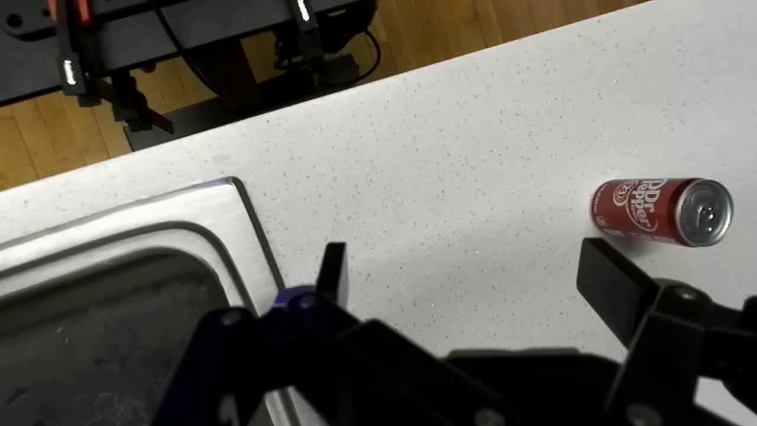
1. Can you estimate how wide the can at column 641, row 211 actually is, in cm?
5.6 cm
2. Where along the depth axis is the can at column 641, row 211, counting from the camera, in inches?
15.2 in
